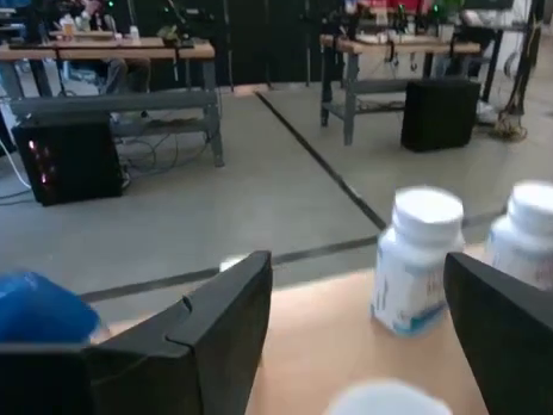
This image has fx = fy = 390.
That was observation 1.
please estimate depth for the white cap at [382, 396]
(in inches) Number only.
4.6
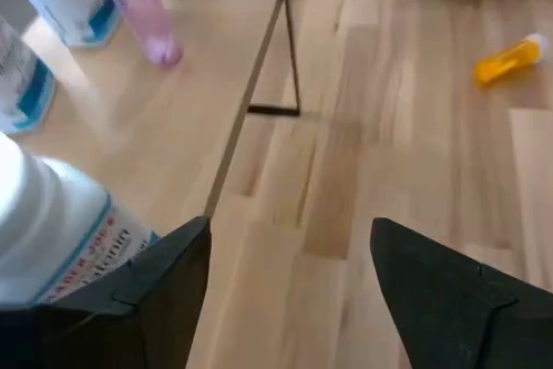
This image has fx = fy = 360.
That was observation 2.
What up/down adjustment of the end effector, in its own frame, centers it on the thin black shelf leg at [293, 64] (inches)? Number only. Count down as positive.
-1.2
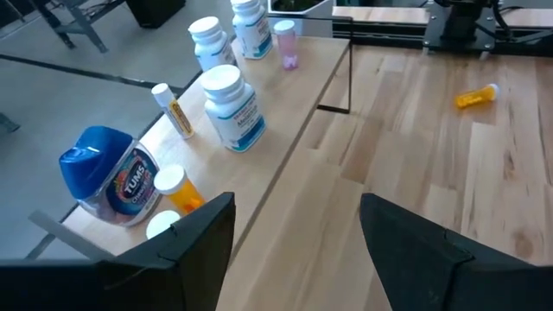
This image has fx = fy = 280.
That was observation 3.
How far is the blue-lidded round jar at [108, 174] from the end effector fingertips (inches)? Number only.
7.8
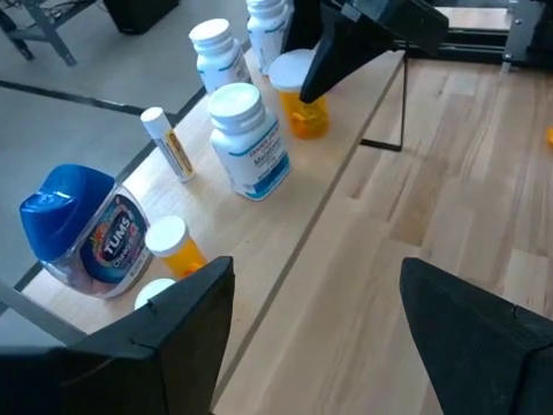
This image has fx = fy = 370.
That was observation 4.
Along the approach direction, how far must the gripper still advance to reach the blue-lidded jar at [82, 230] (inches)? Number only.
4.7
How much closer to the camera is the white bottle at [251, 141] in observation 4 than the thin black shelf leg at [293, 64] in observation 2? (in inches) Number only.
5.7
